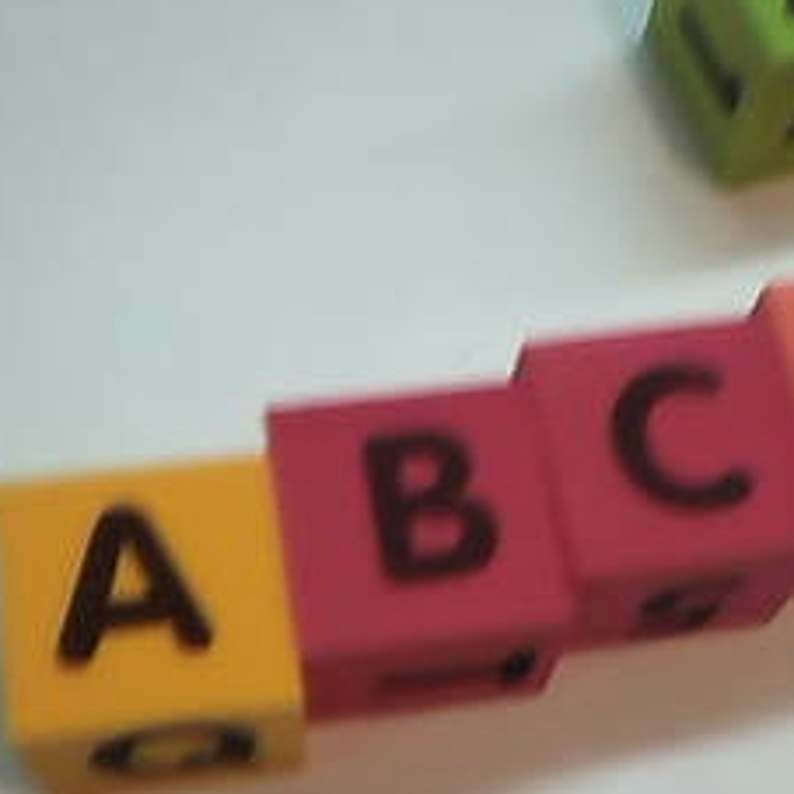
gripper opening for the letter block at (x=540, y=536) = 1.9 inches
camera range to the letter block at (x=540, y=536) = 11.4 inches
